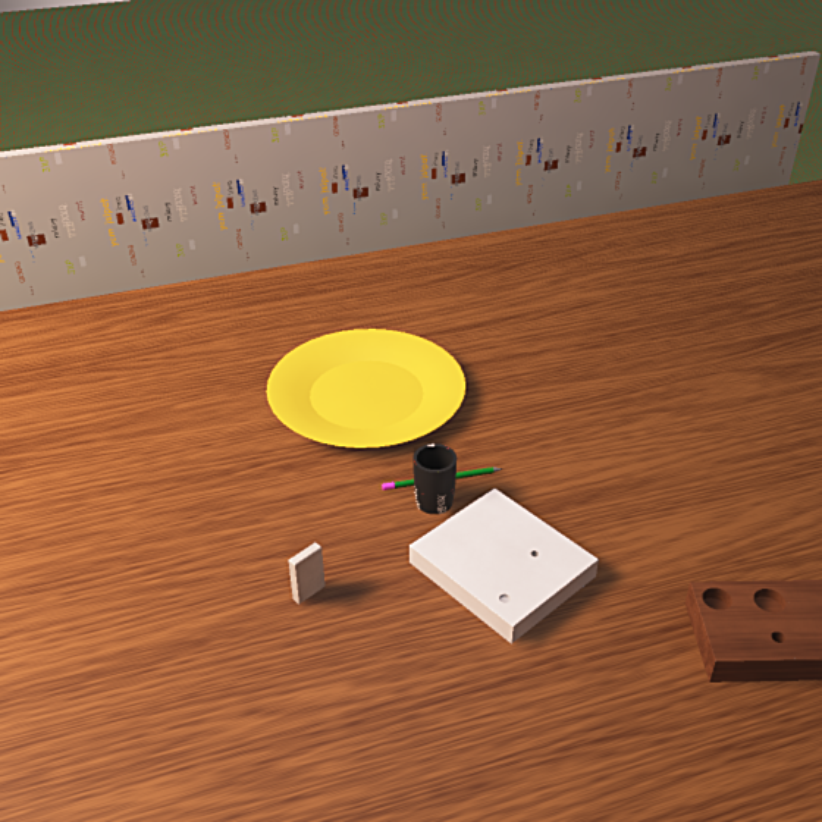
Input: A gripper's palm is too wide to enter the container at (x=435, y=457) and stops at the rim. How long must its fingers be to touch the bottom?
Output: 6.1 centimetres
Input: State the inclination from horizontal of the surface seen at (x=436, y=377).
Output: 17 deg
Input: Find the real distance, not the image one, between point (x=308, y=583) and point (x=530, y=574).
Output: 22.0 centimetres
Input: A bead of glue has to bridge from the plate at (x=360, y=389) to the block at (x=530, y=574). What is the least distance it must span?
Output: 12.5 centimetres
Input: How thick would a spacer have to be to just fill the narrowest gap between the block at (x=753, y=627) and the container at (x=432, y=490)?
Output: 26.4 centimetres
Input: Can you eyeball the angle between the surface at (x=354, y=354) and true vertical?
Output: 73 deg
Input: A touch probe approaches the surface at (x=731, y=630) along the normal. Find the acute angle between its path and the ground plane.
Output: 90 deg
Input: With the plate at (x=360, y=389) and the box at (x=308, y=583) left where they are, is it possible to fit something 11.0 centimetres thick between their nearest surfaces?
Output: yep
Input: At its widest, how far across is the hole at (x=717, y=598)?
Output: 2.8 centimetres
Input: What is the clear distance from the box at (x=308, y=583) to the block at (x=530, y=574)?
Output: 9.2 centimetres
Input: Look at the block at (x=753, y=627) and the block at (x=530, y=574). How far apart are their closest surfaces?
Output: 9.1 centimetres
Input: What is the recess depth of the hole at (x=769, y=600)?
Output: 1.1 centimetres
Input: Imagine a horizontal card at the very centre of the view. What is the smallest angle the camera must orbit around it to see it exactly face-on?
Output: 52 deg
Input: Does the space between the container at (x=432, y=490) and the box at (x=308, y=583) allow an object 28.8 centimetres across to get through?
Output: nope
